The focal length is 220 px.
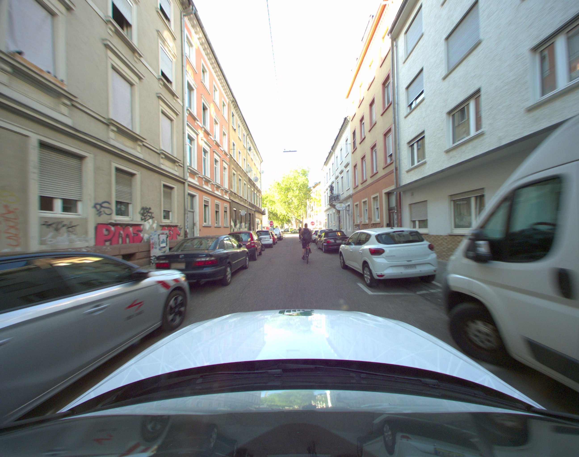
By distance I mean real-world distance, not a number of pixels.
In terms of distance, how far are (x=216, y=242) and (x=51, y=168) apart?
15.0 feet

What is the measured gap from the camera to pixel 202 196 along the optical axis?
577 inches

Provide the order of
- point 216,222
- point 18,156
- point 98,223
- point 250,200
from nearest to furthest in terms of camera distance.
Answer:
point 18,156 → point 98,223 → point 216,222 → point 250,200

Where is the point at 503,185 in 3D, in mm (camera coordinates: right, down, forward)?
(2033, -395, 2102)

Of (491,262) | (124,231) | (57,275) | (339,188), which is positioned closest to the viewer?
(57,275)

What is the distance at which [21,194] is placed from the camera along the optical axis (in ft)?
16.0

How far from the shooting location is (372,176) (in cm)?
1536

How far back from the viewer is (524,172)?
6.25 feet

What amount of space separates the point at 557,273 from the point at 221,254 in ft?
18.7

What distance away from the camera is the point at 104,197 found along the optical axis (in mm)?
7039

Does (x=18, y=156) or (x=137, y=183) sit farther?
(x=137, y=183)

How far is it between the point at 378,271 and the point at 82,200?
28.5 feet

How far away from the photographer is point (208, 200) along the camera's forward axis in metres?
15.7

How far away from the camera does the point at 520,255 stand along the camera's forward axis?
78.8 inches

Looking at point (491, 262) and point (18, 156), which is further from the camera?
point (18, 156)

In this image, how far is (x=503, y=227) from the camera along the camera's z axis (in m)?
2.12

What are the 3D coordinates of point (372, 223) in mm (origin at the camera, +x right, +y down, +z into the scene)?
(5733, -287, 15759)

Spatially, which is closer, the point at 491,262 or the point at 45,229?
the point at 491,262

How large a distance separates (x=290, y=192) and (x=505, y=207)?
7511 centimetres

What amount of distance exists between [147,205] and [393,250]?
31.2 ft

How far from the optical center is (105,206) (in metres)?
7.07

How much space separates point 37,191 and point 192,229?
848 cm

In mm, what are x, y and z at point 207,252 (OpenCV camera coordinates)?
(-2144, 626, 5376)
